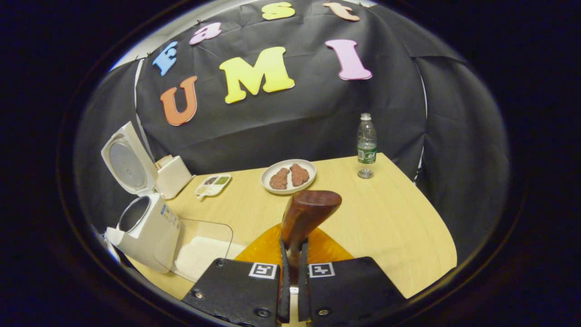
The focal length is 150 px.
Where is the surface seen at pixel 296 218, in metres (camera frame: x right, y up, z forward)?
(0.003, -0.036, 0.082)

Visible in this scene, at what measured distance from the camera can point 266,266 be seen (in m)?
0.07

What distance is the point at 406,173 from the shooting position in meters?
0.70

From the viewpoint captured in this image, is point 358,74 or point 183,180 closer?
point 358,74

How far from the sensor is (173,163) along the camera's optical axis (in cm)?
55.7

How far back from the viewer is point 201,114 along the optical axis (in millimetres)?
630

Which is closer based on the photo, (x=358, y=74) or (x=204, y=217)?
(x=204, y=217)

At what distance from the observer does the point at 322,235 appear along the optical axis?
111mm

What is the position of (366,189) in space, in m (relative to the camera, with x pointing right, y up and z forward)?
(0.222, -0.077, 0.380)

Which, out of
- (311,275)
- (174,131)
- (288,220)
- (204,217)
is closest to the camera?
(311,275)

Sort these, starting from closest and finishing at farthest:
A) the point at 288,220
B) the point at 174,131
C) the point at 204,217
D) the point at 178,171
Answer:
1. the point at 288,220
2. the point at 204,217
3. the point at 178,171
4. the point at 174,131

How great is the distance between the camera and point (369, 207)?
0.32 m

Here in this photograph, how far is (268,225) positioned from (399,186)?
397mm

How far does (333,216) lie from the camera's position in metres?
0.33

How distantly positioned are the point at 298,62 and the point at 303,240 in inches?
28.85

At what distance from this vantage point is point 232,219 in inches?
14.85

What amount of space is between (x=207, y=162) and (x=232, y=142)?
0.23 m

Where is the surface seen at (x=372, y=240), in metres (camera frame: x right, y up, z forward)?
(0.170, -0.174, 0.231)

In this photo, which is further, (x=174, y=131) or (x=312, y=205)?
(x=174, y=131)

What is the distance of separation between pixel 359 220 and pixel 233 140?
67.0 centimetres

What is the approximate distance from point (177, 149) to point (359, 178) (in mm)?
991

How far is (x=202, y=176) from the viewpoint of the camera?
699 mm

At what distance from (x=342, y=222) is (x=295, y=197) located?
278 mm
